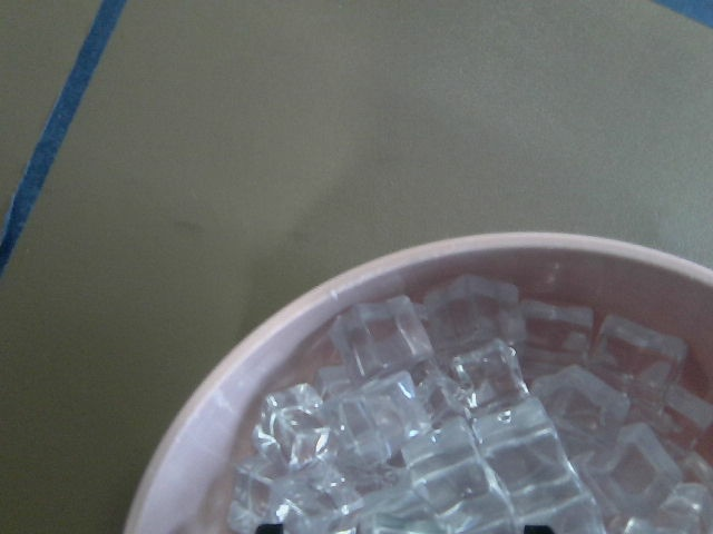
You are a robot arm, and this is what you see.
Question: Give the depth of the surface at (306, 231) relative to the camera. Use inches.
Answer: The surface at (306, 231) sits about 8.7 in away.

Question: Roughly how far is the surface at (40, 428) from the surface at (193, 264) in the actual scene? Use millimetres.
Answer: Close to 103 mm.

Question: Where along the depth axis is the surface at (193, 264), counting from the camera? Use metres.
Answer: Depth: 0.224 m.

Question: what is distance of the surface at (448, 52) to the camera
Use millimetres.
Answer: Depth: 215 mm.

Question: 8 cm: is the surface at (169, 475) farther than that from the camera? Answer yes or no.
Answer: Yes.

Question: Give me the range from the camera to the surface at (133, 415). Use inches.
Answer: Looks like 9.0 in.

